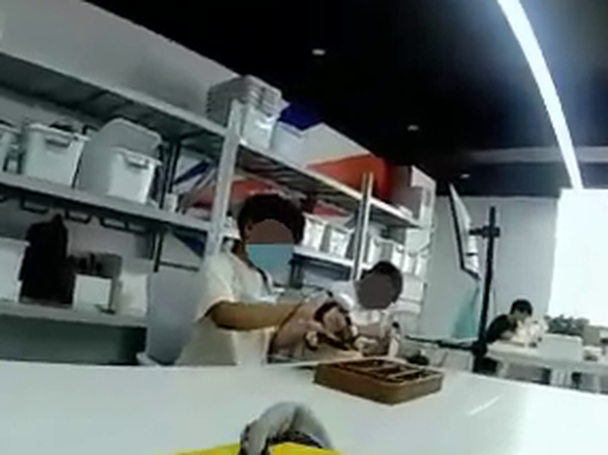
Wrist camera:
Prompt: Depth to the point at (524, 349), please. (in metres)
Response: 3.02 meters

Prompt: What's the difference between how far the point at (30, 145) is and how far the point at (173, 373) is from the camera? (in metres)
Response: 0.65 meters

Prompt: What's the distance from my viewpoint to the point at (94, 339)? (in metres)
Response: 2.56 meters

Prompt: What is the distance between the camera and the point at (600, 22)? (in metres)
Response: 2.39 meters

Prompt: Identify the one closer to the camera: the point at (60, 288) or the point at (196, 175).
Response: the point at (60, 288)

